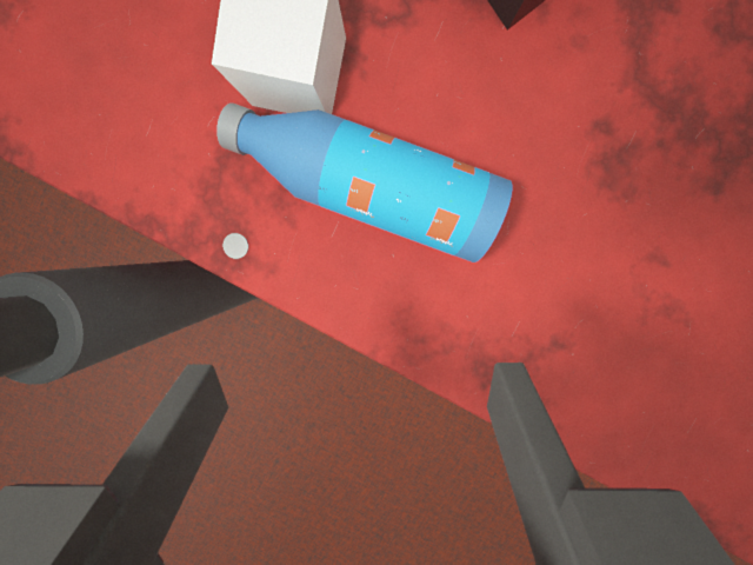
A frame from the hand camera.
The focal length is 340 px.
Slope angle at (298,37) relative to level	0°
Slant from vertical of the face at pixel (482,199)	77°
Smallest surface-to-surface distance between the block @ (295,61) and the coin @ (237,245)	97 millimeters
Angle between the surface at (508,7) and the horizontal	90°
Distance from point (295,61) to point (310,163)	57 millimeters
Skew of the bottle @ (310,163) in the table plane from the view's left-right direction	20°
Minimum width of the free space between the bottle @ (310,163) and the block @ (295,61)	4 millimeters
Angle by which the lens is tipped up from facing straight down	7°
